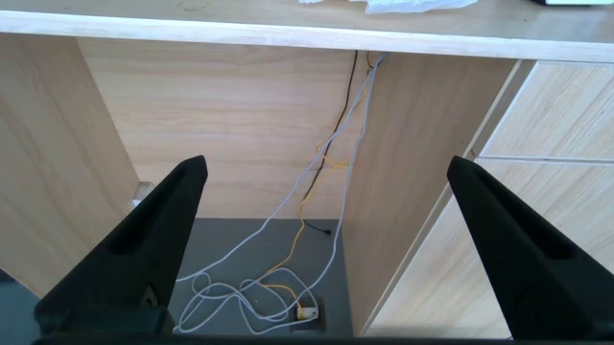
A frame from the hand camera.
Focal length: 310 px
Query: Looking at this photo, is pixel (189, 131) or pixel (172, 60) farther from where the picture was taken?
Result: Pixel (189, 131), by depth.
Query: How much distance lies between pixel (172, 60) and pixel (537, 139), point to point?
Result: It's about 79.5 cm.
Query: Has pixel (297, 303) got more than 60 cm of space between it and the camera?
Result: yes
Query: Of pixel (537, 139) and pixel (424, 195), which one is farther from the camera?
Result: pixel (424, 195)
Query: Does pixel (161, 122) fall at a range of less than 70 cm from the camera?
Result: no
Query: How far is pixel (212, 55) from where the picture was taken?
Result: Close to 81.1 cm.
